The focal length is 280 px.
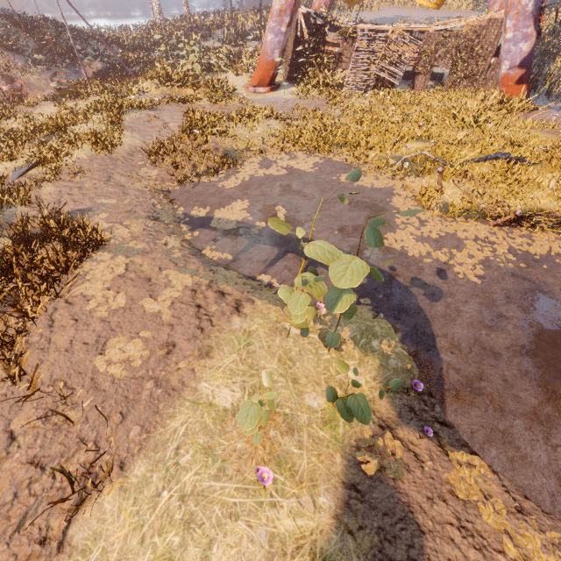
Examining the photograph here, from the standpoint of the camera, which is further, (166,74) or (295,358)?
(166,74)

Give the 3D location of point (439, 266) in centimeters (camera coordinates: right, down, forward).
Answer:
(404, -37, 712)

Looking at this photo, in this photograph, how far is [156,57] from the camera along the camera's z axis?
27312 mm

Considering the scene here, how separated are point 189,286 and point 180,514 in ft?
12.5

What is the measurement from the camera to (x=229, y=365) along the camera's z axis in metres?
4.69

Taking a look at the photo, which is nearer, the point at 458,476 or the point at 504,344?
the point at 458,476

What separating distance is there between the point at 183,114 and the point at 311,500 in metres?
16.4

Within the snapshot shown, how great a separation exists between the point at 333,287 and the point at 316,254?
706mm

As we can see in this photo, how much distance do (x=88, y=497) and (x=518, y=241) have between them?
1066cm

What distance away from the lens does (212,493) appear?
3.41 m

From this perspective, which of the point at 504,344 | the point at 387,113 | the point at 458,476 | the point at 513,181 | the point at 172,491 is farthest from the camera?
the point at 387,113

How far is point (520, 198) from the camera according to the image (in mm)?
8570

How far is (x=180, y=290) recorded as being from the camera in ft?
19.2

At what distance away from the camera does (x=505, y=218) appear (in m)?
7.80

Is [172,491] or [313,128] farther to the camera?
[313,128]

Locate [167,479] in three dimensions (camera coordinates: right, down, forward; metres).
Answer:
(-1.41, 2.49, 3.50)

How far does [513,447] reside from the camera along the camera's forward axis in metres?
4.21

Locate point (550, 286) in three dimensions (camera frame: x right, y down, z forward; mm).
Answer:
(6351, 134, 6609)

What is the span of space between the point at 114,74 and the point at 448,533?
113ft

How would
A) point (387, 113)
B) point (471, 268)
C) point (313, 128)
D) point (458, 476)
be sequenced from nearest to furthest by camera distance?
1. point (458, 476)
2. point (471, 268)
3. point (313, 128)
4. point (387, 113)

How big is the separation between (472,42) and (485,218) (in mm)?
14750

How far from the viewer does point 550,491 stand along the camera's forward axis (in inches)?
151

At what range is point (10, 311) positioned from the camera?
5.19 m
